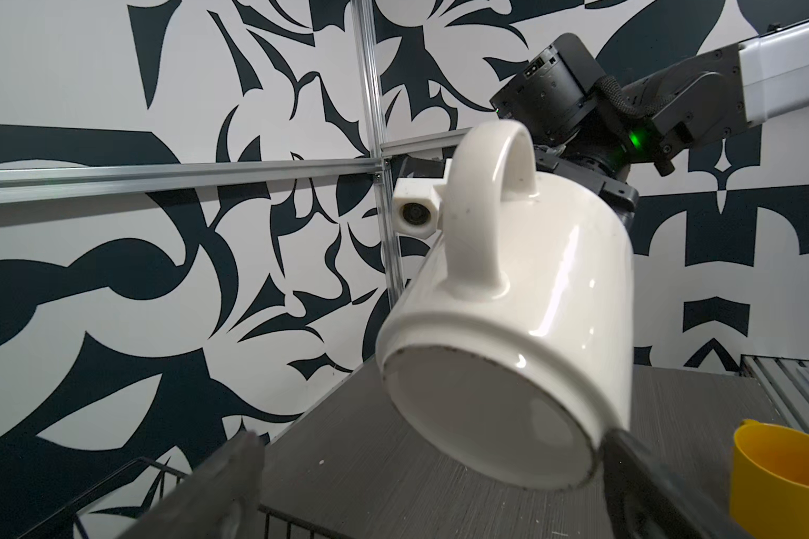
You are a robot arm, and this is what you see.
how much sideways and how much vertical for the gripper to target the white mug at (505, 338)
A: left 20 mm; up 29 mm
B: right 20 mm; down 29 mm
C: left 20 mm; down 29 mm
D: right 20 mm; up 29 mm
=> D
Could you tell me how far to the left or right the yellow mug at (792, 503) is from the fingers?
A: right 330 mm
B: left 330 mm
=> A
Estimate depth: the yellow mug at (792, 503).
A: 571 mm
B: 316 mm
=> B
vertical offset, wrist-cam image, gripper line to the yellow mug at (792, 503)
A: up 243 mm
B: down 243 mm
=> B
